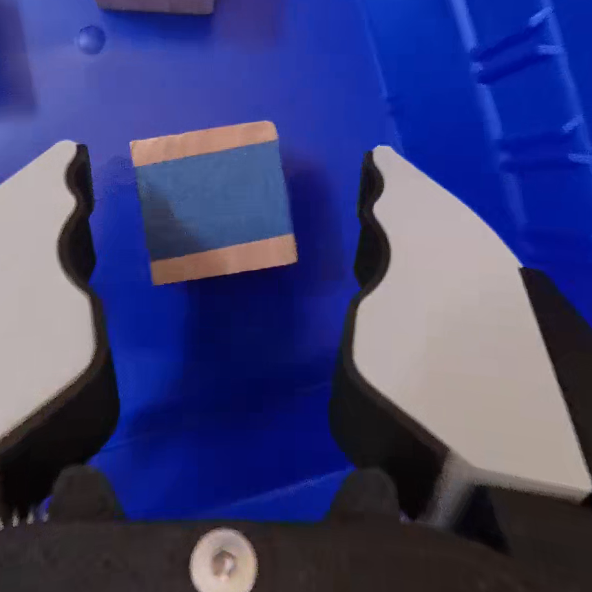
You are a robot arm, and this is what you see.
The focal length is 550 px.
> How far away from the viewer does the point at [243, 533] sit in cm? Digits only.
5.7
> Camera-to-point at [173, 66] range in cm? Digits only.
16.9
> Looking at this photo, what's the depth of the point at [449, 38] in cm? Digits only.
14.0
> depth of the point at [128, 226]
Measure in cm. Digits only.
17.7
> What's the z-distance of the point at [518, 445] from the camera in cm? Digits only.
7.2
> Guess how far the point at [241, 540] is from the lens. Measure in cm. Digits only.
5.7
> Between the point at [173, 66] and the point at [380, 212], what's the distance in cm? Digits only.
10.5
